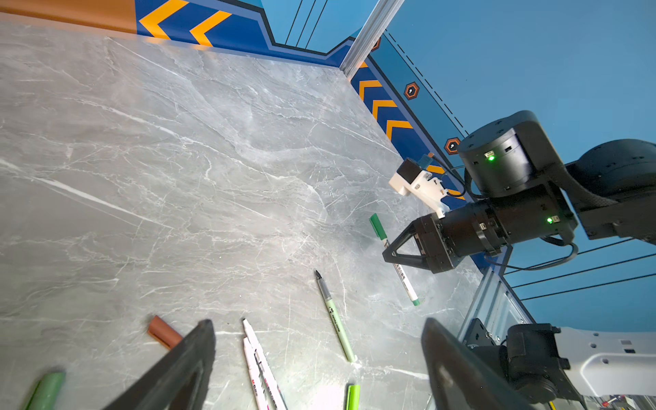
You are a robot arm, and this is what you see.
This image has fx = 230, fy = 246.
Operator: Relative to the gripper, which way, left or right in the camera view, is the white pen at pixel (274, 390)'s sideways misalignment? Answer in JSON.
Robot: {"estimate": "left"}
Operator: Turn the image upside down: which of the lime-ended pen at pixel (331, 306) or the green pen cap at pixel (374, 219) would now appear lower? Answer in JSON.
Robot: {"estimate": "the green pen cap"}
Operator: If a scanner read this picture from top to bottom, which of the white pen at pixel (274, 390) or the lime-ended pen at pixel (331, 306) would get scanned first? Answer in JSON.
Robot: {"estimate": "the lime-ended pen"}
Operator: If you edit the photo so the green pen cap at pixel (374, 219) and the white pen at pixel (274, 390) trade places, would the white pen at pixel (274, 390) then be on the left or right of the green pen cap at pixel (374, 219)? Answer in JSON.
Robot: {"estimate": "right"}
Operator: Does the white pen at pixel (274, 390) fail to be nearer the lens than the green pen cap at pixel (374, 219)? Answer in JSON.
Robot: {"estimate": "no"}
